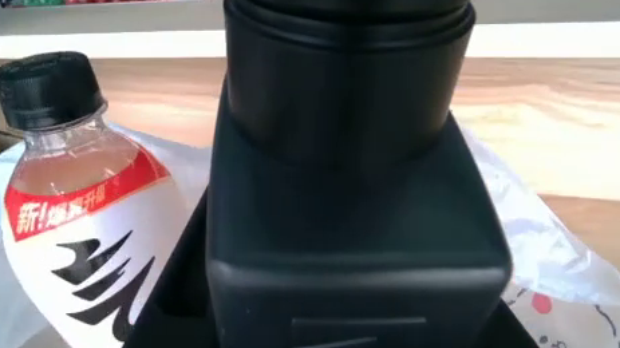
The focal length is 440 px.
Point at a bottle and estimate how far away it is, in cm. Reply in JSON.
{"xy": [94, 202], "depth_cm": 14.0}
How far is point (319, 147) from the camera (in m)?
0.061
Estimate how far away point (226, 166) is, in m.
0.063
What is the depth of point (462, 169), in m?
0.063
